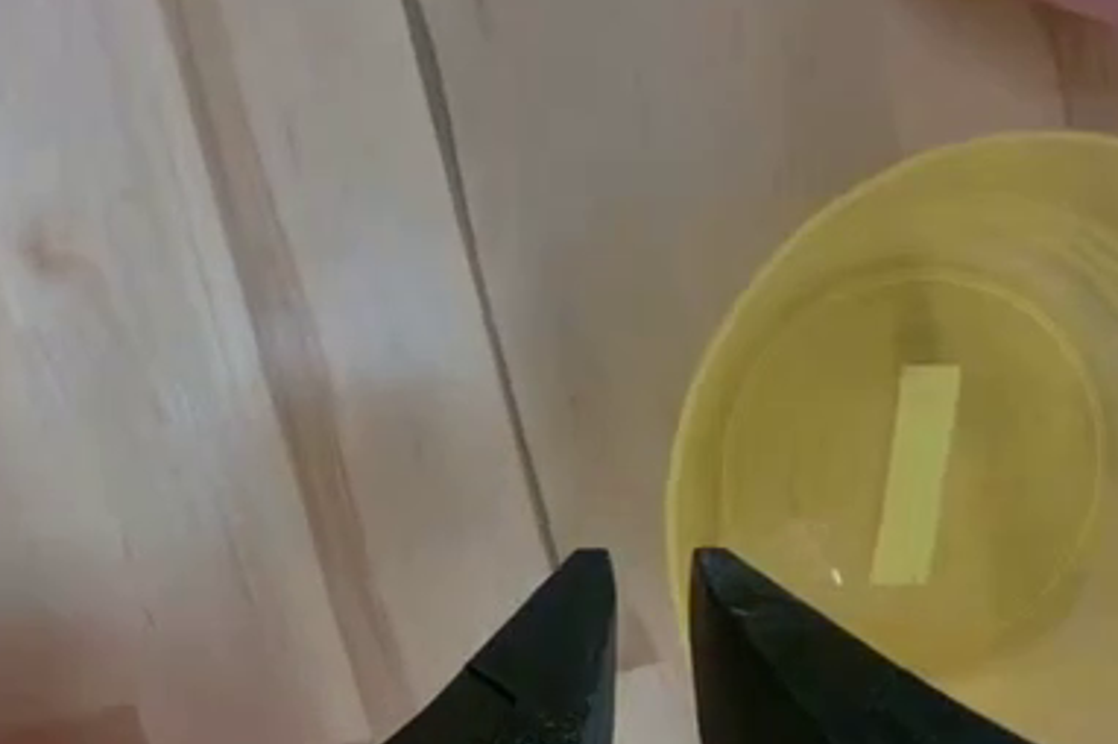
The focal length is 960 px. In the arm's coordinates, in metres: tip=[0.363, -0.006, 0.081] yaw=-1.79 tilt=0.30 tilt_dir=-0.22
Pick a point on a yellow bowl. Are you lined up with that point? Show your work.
Yellow bowl: at (1025, 443)
Going straight down, the gripper lands at: (630, 515)
Gap right in the picture ≈ 0.081 m
Gap up in the picture ≈ 0.014 m
Picture right, in the arm's axes = (cos(yaw), sin(yaw)) = (cos(-1.79), sin(-1.79)) = (-0.217, -0.976)
Picture up, in the arm's axes = (-sin(yaw), cos(yaw)) = (0.976, -0.217)
Move = gap right · picture right + gap up · picture up = 0.081 · (-0.217, -0.976) + 0.014 · (0.976, -0.217) = (-0.004, -0.082) m
Goal = tip + move = (0.363, -0.006) + (-0.004, -0.082) = (0.359, -0.088) m
Distance to move = √((-0.004)² + (-0.082)²) = 0.082 m
Lined up (within 0.02 m)? 0.082 ≥ 0.02, so no
